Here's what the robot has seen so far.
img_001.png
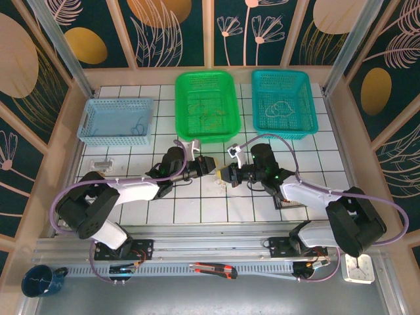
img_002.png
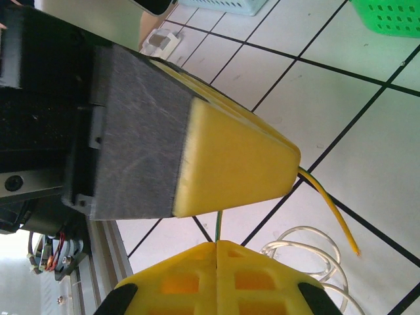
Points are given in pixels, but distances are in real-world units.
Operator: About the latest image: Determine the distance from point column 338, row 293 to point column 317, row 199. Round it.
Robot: 7 centimeters.
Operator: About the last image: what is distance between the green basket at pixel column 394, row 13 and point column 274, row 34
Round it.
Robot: 15 centimeters.
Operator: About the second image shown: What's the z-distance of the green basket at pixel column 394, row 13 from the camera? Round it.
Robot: 19 centimeters.
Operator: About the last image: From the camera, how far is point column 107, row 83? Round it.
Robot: 9 centimeters.
